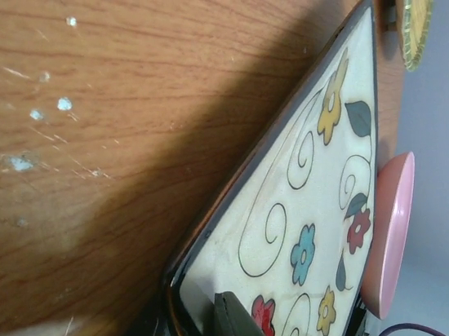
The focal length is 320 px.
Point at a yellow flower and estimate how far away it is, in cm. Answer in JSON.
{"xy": [331, 109], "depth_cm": 16.0}
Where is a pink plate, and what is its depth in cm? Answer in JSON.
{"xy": [397, 175], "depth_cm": 32.3}
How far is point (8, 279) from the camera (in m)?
0.063
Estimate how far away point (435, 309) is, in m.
0.535
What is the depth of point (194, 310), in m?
0.088
